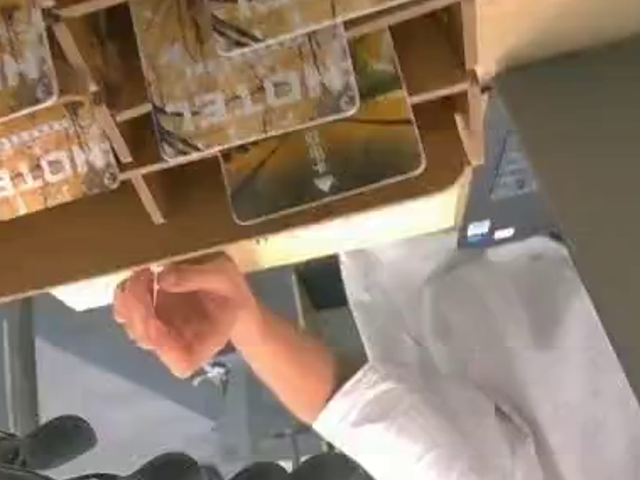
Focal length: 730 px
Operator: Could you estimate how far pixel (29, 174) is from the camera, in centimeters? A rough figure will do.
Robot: 22 centimeters.
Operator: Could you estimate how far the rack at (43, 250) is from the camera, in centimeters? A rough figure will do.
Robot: 24 centimeters.
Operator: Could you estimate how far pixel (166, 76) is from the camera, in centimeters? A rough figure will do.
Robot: 21 centimeters.
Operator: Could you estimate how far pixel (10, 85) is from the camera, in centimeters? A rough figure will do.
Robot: 18 centimeters.
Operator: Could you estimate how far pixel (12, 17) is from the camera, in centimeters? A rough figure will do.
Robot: 18 centimeters.
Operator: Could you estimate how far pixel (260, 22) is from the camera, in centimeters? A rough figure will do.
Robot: 18 centimeters.
